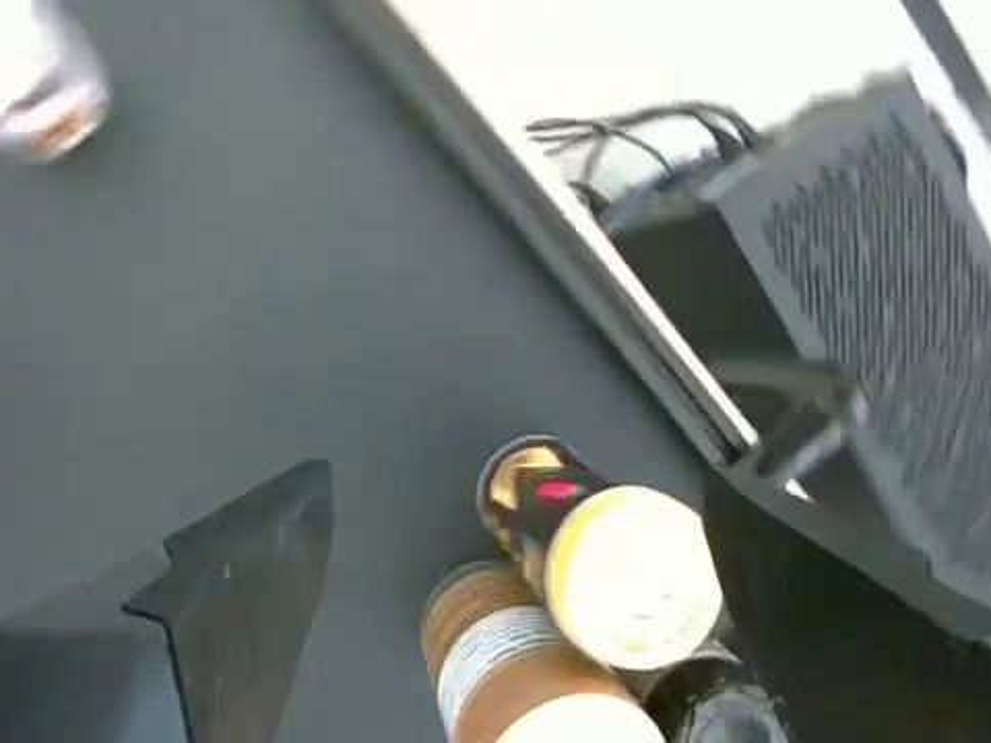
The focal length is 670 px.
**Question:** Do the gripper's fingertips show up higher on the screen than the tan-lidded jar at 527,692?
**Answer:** Yes.

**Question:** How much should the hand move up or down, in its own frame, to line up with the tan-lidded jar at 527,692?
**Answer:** Move 9.9 cm down.

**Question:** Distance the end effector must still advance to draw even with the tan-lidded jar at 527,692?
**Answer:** Still 5.3 cm.

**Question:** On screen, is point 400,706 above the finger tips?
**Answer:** No.

